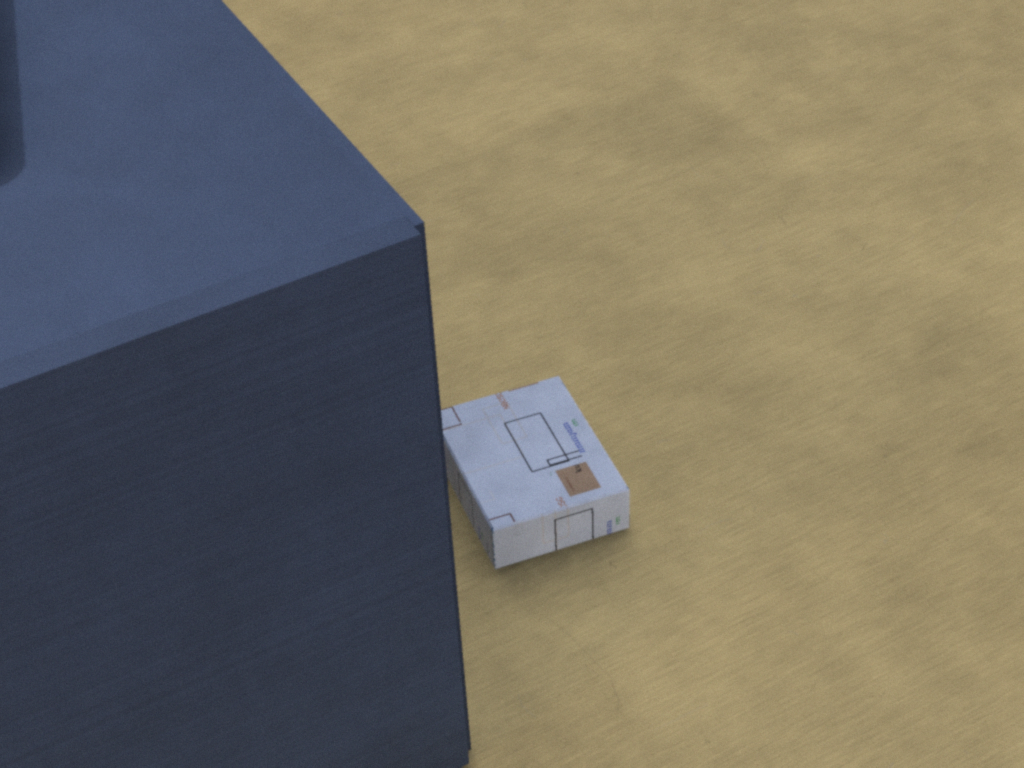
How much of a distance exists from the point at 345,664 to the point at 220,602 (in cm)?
6.0

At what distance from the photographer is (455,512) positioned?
0.754 meters

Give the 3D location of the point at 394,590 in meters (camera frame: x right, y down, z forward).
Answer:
(-0.036, 0.063, 0.591)

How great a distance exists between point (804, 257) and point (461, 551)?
0.232 m

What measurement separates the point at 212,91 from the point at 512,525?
22.2cm

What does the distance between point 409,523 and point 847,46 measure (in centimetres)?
51.5

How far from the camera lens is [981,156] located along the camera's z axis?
36.18 inches

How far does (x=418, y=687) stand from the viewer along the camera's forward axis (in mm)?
624

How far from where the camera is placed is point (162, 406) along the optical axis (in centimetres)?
50.2

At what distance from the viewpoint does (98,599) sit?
530 millimetres

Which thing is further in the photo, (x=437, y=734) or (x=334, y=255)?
(x=437, y=734)

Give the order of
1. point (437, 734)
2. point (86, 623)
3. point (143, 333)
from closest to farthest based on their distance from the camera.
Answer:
point (143, 333), point (86, 623), point (437, 734)

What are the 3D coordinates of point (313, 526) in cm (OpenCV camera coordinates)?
(-5.7, 4.1, 55.6)

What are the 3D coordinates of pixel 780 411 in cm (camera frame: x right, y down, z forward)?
(11.0, 1.1, 79.0)

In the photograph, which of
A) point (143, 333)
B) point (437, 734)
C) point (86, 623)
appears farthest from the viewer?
point (437, 734)

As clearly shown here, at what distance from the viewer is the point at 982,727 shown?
66.5 centimetres

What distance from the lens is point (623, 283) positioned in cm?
85.8

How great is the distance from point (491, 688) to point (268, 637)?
135mm

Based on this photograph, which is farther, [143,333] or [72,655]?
[72,655]

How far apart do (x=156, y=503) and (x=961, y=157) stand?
524mm

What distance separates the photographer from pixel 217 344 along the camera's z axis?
49.9 centimetres

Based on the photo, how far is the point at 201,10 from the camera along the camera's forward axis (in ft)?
1.989
